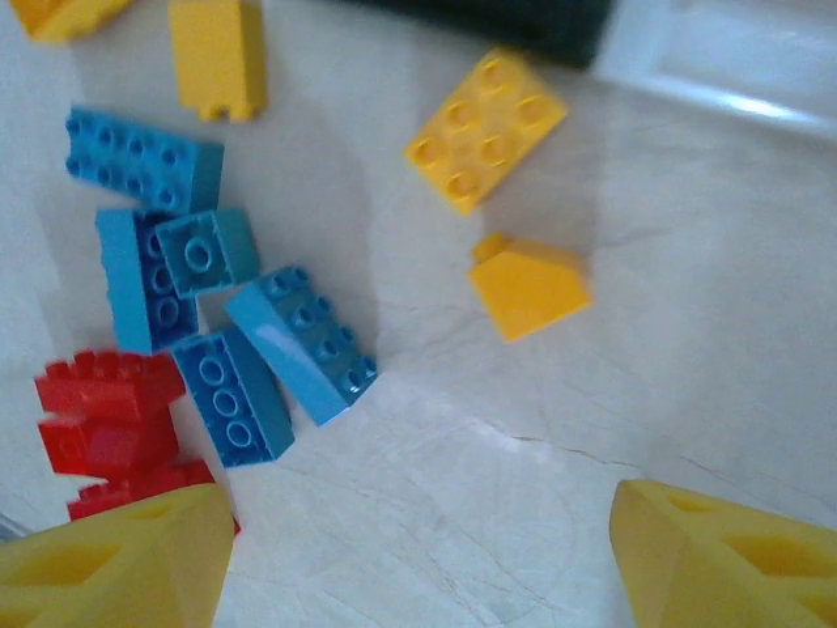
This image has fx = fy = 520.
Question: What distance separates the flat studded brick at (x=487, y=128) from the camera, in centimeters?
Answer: 16.9 centimeters.

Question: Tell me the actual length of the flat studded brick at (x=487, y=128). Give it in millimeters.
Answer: Maybe 48 millimeters.

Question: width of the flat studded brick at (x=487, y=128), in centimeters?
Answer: The flat studded brick at (x=487, y=128): about 3.2 centimeters.

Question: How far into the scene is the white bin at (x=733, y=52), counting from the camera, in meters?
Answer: Maybe 0.129 meters.

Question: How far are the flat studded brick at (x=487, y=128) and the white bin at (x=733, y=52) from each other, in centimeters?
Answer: That's roughly 6.9 centimeters.

